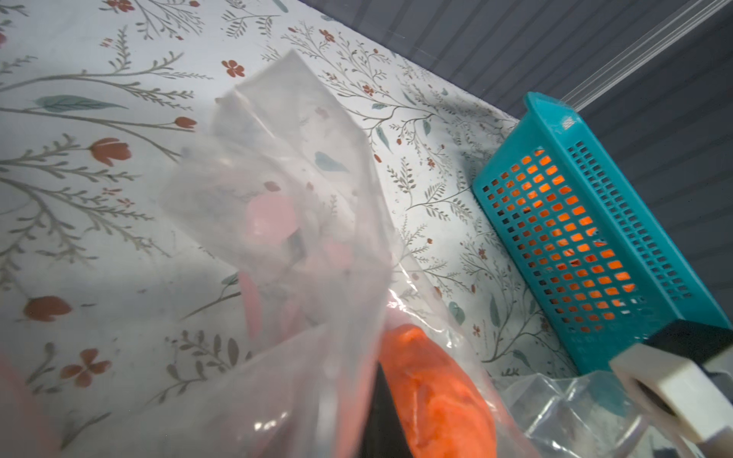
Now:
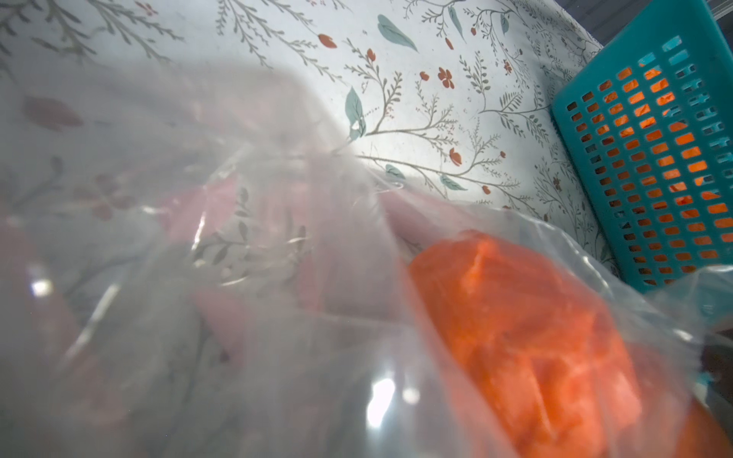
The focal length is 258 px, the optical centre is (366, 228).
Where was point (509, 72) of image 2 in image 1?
[432, 167]
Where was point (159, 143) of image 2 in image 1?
[132, 310]
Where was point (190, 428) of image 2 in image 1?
out of view
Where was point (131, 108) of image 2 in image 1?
[110, 286]
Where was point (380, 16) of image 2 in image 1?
[317, 153]
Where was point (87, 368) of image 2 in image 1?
out of view
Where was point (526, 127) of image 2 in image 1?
[450, 211]
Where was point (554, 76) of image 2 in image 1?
[474, 158]
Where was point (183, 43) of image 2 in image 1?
[153, 222]
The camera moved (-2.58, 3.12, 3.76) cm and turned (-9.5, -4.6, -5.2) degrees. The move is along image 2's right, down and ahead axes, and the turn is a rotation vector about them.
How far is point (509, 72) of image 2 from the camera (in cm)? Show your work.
In image 1: (432, 167)
Lens distortion: small, but non-square pixels can throw off triangulation
Depth by eye ≈ 24.4 cm
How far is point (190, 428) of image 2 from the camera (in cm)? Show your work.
In image 1: out of view, so can't triangulate
Depth by eye ≈ 7.2 cm
